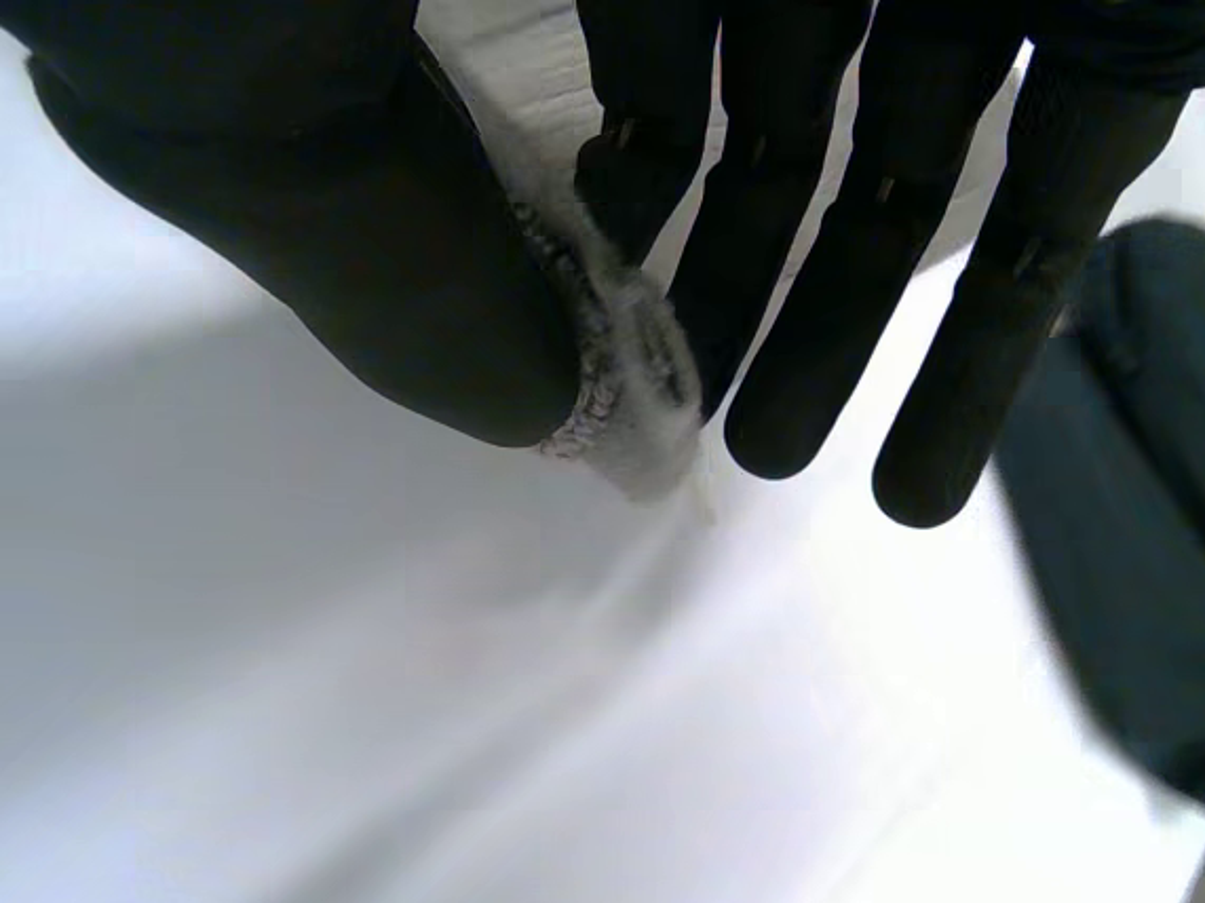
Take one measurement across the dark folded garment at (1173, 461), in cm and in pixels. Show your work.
Real span: about 21.2 cm
Edge pixels: (1173, 220), (1173, 788)
Span in the image = 788 - 220 = 568 px
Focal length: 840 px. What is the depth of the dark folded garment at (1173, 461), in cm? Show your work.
Distance from the camera = focal length * real span / span in the image = 840 * 21.2 / 568 = 31.4 cm
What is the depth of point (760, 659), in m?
0.235
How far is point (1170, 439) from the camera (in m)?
0.302
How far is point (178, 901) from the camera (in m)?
0.155
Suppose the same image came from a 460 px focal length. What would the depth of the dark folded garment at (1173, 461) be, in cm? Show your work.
Distance from the camera = focal length * real span / span in the image = 460 * 21.2 / 568 = 17.2 cm
